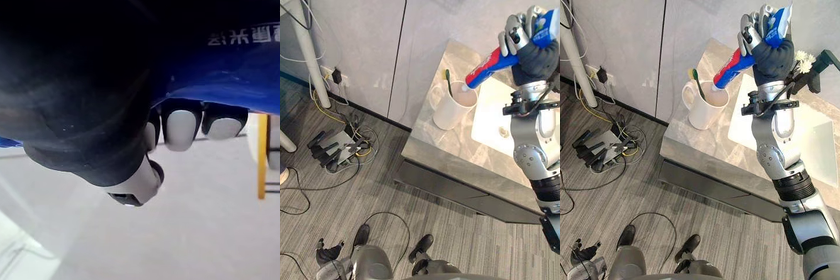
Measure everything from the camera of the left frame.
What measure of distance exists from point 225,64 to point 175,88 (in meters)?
0.019

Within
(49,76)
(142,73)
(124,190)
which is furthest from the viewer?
(124,190)

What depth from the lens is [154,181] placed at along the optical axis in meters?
0.105

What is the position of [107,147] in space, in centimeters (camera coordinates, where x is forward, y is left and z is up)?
(6.8, 1.0, -0.3)

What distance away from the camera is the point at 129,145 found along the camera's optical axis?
0.236 feet

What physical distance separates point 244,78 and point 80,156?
0.062 m

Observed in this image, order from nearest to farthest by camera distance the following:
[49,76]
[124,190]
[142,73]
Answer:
[49,76] < [142,73] < [124,190]

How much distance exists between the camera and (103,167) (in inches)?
2.94

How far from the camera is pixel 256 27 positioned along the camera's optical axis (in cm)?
6.7

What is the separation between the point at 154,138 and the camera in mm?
109

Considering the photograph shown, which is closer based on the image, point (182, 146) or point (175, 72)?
point (175, 72)

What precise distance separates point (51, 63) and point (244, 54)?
0.061 m

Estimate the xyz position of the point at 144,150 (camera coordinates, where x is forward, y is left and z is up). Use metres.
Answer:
(0.087, -0.002, -0.004)

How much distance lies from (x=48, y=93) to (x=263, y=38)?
0.066 m

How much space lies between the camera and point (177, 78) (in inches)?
3.10

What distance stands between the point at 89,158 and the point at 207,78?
5.0 centimetres

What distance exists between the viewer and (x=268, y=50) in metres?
0.068

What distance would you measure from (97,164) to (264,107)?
6.7 centimetres

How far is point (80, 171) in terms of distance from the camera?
7.7cm

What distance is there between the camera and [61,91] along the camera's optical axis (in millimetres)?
47

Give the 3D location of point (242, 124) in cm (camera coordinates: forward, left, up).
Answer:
(10.4, -5.2, 0.8)

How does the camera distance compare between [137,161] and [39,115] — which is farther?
[137,161]

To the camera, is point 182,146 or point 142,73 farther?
point 182,146
